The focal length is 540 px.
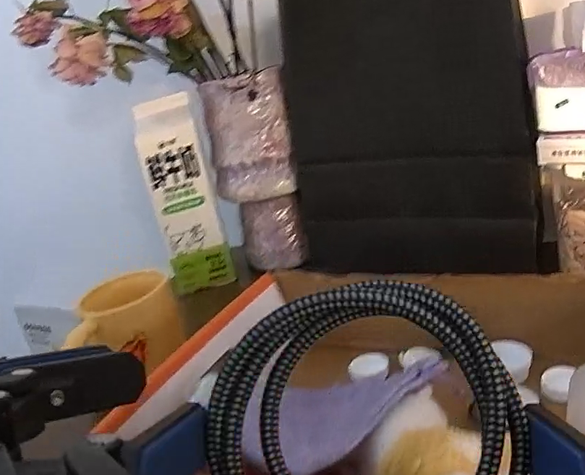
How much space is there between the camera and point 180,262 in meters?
0.647

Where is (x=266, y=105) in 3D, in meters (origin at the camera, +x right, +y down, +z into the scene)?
(-0.031, -0.149, 0.596)

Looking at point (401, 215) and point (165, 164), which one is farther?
point (165, 164)

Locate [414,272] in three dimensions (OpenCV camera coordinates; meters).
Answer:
(0.131, 0.037, 0.569)

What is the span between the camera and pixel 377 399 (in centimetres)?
29.2

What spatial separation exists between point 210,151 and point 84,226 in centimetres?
48.1

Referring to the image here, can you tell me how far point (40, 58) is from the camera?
914mm

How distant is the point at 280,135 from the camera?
60.9 centimetres

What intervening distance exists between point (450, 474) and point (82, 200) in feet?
3.037

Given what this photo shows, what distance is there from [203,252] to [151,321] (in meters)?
0.190

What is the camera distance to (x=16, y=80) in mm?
973

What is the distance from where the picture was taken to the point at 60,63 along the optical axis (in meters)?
0.549

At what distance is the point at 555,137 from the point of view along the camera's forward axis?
419mm

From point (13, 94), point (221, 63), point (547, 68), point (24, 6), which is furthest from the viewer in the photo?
point (13, 94)

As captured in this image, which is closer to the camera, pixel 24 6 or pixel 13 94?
pixel 24 6

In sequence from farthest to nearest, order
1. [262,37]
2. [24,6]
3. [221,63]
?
[24,6]
[262,37]
[221,63]

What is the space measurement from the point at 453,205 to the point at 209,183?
0.924 ft

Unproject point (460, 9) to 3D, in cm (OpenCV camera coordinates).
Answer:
(14.9, -21.5, 45.1)

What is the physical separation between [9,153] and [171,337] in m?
0.824

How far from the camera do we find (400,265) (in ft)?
1.894

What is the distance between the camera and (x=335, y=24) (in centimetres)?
52.7

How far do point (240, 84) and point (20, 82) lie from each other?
2.130 ft

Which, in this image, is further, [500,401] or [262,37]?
[262,37]
